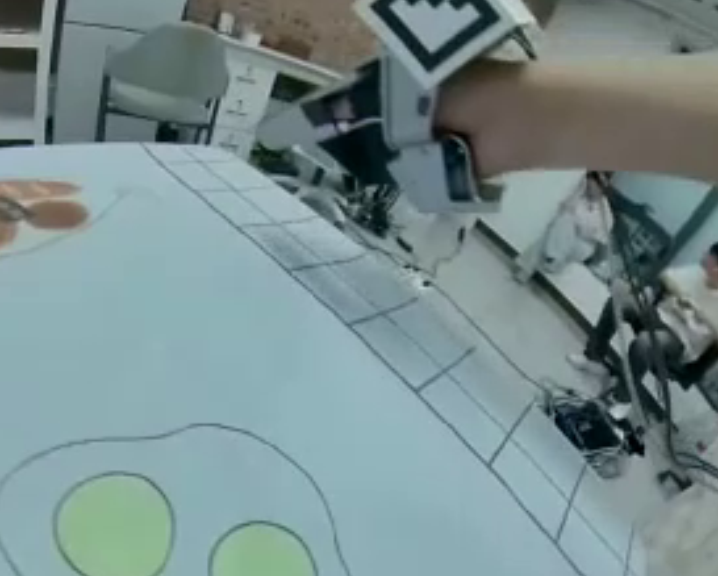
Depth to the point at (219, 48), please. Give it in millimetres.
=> 1379
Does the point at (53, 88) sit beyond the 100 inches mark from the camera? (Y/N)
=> N.
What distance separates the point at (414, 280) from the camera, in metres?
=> 2.260
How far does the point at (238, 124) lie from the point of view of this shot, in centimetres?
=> 225.5
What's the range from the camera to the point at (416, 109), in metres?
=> 0.263
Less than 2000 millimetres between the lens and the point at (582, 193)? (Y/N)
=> N.
